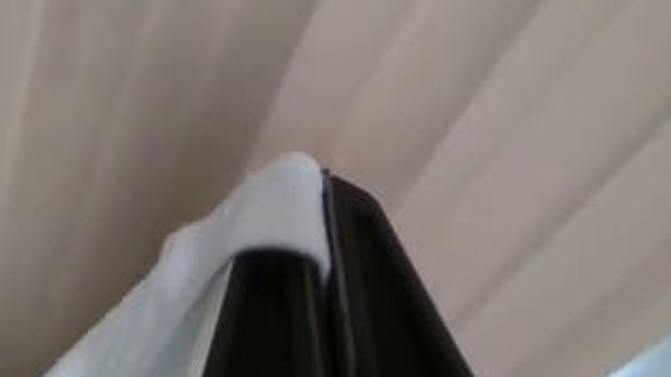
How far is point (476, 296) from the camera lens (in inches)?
34.78

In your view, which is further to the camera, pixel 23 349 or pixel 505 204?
pixel 23 349

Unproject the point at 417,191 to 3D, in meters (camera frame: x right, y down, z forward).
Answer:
(0.087, 0.004, 0.795)

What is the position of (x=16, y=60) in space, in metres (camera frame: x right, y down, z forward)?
(-0.346, -0.140, 0.751)

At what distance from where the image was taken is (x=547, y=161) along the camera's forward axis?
29.42 inches

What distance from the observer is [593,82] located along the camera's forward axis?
685 millimetres

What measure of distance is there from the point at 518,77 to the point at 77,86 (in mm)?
454

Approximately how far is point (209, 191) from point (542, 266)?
1.285 ft

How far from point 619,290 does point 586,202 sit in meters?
0.136

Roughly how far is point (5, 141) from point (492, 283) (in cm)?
60.5

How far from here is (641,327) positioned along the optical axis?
0.870m

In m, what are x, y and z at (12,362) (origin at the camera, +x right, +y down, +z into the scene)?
(-0.547, 0.294, 1.145)

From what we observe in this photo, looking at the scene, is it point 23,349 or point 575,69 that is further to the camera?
point 23,349

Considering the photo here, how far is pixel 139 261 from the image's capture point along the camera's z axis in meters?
0.938

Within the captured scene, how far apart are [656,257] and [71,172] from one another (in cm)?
67.1

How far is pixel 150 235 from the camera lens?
2.959ft

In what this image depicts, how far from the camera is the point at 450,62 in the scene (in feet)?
2.269

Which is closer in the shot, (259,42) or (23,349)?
(259,42)

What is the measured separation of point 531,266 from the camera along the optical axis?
0.838 m

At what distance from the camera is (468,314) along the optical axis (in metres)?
0.906

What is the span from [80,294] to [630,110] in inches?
29.25
